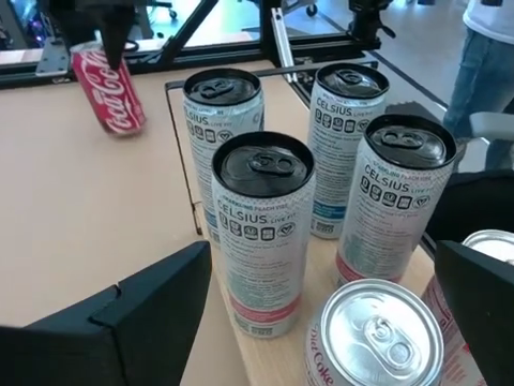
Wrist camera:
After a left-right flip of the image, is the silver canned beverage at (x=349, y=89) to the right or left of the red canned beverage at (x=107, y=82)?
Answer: Left
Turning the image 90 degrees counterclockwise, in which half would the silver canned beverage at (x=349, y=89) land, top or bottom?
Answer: Top
